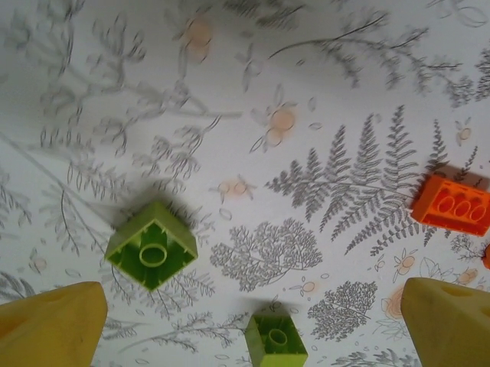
Suppose a robot labels objects in order along a horizontal pass, and the green brick @ (154, 246) gets a later label than the orange brick @ (452, 206). Did it start at the left or right?
Answer: right
If you tore the picture into two strips with a vertical tear separating the orange brick @ (452, 206) from the green brick @ (154, 246), which strip would the orange brick @ (452, 206) be on, the right or left strip?
Answer: right
